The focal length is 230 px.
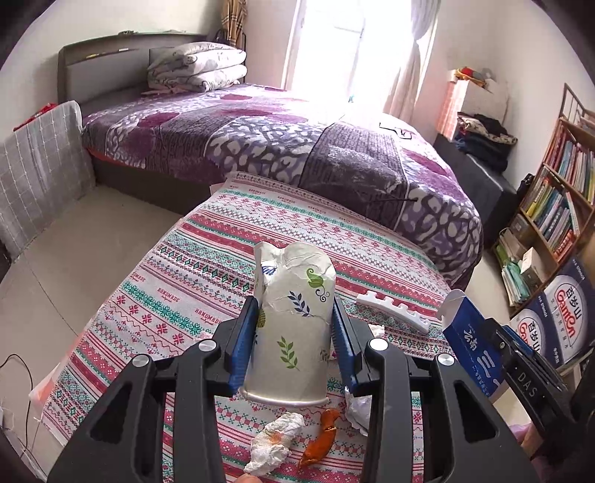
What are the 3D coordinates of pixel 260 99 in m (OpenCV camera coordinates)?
(-0.181, -0.807, 1.065)

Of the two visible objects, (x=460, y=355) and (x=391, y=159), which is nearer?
(x=460, y=355)

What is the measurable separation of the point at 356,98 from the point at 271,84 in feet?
3.194

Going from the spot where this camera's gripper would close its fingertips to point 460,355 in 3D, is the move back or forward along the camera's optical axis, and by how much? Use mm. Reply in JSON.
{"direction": "forward", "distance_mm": 45}

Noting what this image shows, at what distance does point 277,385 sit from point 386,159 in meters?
0.665

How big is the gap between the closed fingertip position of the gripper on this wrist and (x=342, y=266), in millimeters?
261

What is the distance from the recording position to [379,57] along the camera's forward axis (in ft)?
5.436

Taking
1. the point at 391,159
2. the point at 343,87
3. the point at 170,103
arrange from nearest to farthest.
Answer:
the point at 391,159
the point at 170,103
the point at 343,87

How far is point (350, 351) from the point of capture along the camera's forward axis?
2.99 inches

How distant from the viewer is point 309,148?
55.2 cm

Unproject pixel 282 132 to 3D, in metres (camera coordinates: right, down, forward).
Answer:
(-0.029, -0.325, 0.601)

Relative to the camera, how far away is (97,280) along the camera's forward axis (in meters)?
0.544

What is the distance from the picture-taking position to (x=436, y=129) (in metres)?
1.860

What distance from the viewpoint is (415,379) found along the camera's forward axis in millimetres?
62

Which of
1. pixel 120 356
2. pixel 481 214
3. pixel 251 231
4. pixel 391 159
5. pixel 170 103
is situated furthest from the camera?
pixel 481 214

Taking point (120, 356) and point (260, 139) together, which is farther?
point (260, 139)

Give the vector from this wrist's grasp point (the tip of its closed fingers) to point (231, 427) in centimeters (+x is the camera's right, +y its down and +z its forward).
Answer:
(-6.8, 16.7, 5.8)

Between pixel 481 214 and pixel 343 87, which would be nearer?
pixel 481 214

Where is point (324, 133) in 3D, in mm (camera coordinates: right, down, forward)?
(92, -335, 622)

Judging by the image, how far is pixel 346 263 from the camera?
383mm

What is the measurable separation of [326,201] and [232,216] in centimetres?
22.0

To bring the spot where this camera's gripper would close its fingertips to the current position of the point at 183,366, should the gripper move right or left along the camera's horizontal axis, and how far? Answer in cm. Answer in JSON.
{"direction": "left", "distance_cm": 3.6}

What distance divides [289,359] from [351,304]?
267 millimetres

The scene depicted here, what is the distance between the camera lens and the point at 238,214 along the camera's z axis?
435 mm

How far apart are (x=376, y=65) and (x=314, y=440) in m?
2.758

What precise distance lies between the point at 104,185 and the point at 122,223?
0.407m

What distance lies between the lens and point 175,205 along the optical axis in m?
0.741
